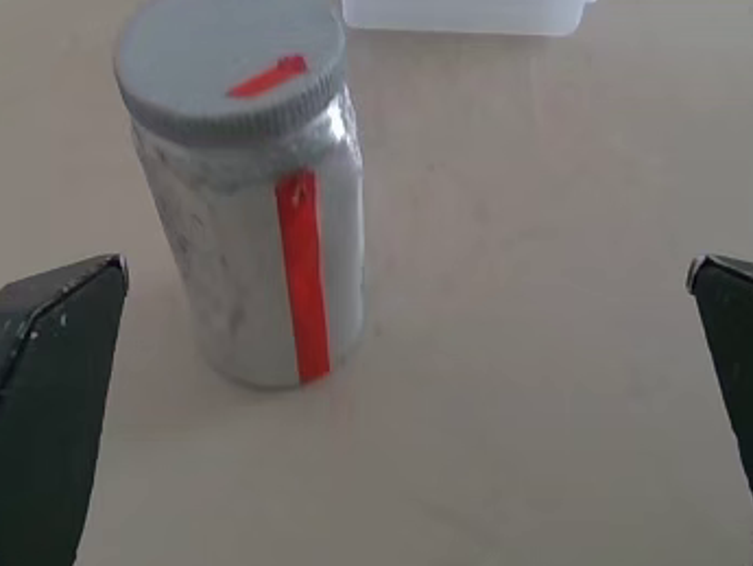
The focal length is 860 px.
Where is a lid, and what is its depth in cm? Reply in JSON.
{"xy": [230, 57], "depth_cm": 17.4}
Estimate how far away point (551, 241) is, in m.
0.268
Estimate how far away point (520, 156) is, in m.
0.290
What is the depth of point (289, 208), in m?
0.188
